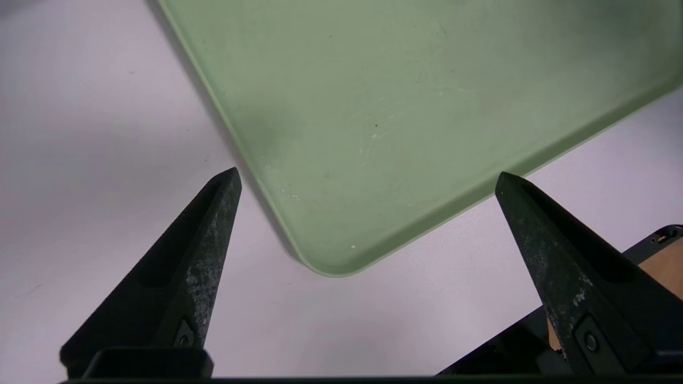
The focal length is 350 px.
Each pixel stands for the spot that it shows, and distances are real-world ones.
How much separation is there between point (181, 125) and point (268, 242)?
9.4 cm

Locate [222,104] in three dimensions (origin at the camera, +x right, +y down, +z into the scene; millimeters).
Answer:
(-72, -55, 209)

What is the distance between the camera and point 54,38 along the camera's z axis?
0.182 m

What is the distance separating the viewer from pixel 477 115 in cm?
25.9

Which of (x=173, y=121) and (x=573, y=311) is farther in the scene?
(x=173, y=121)

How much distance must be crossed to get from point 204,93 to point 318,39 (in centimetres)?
7.8

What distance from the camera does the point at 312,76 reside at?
0.220 metres

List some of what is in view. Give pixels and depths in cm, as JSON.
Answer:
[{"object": "green tray", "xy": [426, 106], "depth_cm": 24.6}]

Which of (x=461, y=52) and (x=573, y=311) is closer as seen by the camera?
(x=573, y=311)

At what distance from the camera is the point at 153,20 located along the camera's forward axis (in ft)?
0.631

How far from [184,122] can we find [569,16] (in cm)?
29.3

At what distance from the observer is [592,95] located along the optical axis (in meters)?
0.286

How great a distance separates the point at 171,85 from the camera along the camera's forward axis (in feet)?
0.661

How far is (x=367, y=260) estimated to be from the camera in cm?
25.6

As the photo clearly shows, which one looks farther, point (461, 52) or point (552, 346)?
point (552, 346)

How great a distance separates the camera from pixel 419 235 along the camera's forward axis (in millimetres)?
259

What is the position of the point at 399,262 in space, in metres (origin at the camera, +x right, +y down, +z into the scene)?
(0.047, 0.054, 0.272)

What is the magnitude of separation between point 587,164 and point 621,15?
0.398 ft
